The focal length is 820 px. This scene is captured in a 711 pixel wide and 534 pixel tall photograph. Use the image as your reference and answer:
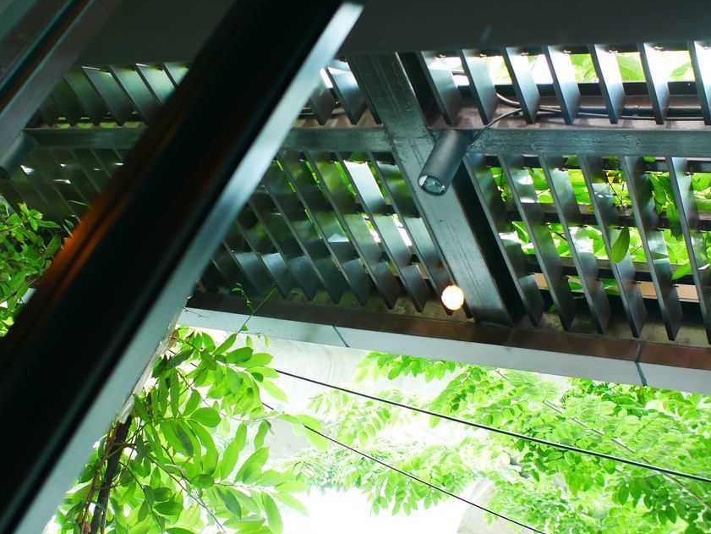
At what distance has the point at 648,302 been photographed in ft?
7.95

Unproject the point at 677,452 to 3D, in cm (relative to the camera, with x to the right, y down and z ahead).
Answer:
(106, 61, 279)

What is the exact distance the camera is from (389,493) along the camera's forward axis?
216 inches

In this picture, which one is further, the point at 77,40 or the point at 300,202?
the point at 300,202

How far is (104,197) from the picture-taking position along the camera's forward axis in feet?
0.74

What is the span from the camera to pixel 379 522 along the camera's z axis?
586 centimetres

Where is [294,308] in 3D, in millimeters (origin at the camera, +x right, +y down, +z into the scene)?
(-214, 145, 2872)

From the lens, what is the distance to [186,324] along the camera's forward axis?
3004 millimetres

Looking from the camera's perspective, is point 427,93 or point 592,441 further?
point 592,441

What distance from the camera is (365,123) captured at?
2155 mm

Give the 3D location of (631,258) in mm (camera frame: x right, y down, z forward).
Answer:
(757, -24, 2304)

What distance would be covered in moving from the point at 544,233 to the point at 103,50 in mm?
1445

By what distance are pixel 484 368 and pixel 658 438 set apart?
159 cm

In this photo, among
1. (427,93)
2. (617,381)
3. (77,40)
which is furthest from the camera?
(617,381)

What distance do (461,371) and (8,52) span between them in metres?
4.12

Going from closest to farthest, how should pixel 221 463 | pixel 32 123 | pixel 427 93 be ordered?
pixel 32 123 → pixel 221 463 → pixel 427 93

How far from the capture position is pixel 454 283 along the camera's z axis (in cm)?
258

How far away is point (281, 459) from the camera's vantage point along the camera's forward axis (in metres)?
5.83

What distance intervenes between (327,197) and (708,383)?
3.85 feet

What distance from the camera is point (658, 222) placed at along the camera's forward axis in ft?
7.04

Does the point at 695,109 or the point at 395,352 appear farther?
the point at 395,352

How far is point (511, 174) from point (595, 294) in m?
0.48

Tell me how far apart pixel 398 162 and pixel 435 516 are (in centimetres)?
451
